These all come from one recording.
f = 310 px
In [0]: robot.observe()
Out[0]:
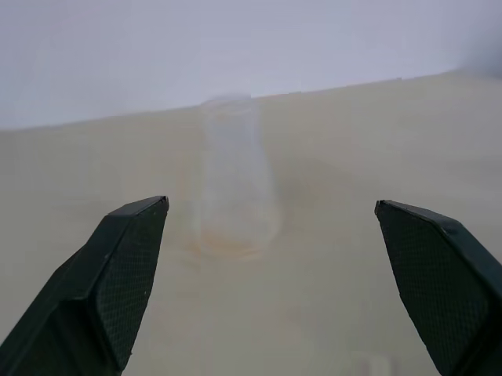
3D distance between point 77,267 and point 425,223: 3.1 inches
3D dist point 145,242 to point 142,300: 0.6 inches
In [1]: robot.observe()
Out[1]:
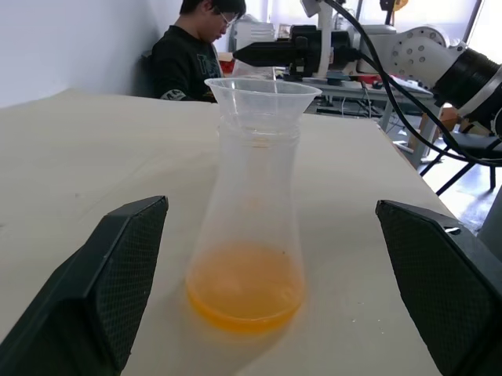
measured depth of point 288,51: 13.3 inches
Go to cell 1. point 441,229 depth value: 2.8 inches
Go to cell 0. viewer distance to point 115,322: 2.5 inches
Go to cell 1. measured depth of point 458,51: 13.1 inches
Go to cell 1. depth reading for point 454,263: 2.6 inches
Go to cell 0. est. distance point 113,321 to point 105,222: 0.9 inches
